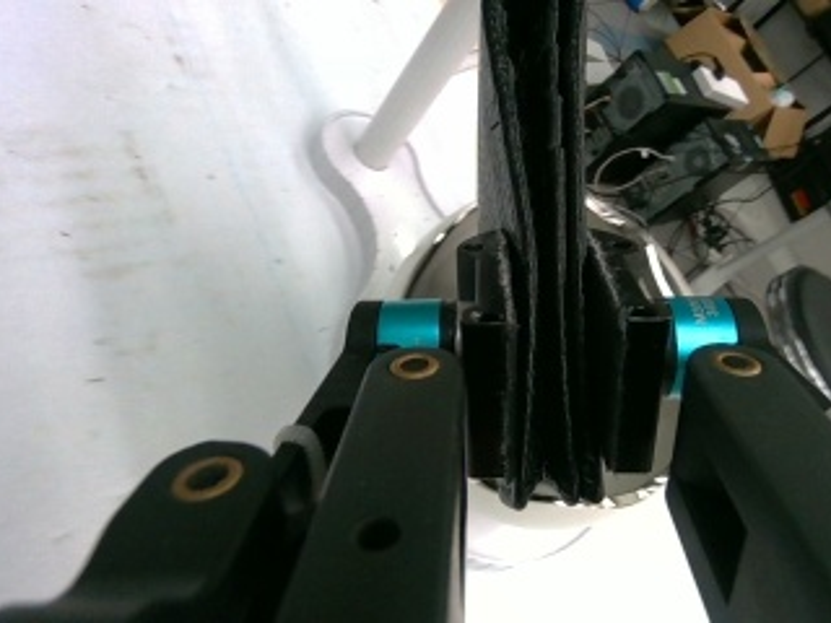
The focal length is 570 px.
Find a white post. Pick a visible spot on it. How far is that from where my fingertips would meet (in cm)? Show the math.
Where the fingertips would meet: pixel (542, 343), depth ≈ 11.2 cm
White post: pixel (450, 40), depth ≈ 24.3 cm
Ahead = object depth - fingertip depth = 24.3 - 11.2 = 13.1 cm
Right of the fingertips ≈ -2.9 cm
Down from the fingertips ≈ -12.3 cm
Distance = √(ahead² + right² + down²) = √(13.1² + (-2.9)² + (-12.3)²) = 18.2 cm
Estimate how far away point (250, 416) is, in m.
0.225
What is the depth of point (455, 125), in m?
0.380
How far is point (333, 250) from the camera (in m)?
0.281
